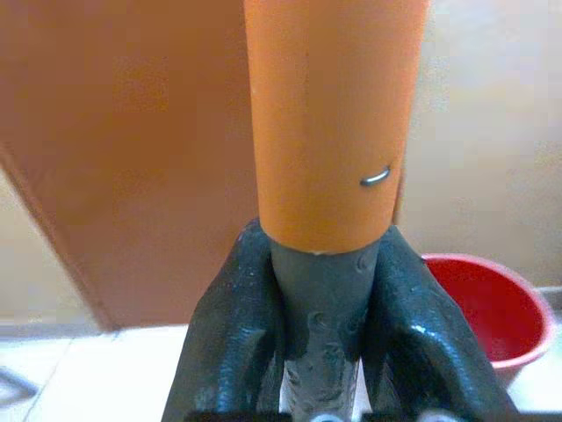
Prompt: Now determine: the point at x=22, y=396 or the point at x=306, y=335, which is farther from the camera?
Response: point at x=22, y=396

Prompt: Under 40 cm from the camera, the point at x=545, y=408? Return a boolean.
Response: false

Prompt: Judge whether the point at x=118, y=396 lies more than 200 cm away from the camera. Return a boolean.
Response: false

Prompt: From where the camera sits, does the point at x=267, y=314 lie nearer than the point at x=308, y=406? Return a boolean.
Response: true

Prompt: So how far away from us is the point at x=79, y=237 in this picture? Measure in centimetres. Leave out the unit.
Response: 87.2

